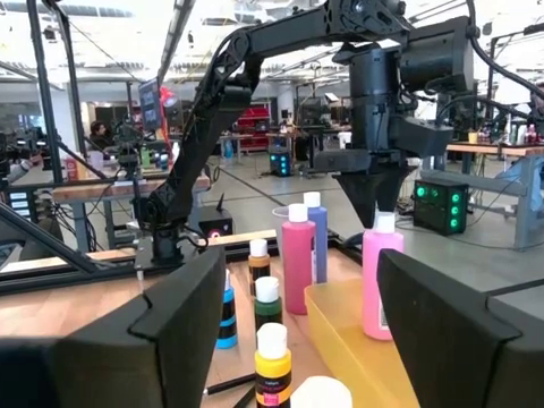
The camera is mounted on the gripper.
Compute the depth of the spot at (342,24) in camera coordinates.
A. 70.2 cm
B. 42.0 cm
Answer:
B
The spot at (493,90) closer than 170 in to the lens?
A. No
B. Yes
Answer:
B
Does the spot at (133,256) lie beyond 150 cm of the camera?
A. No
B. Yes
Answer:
A
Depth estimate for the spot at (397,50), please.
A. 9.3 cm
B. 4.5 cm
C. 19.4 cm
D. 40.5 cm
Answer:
D
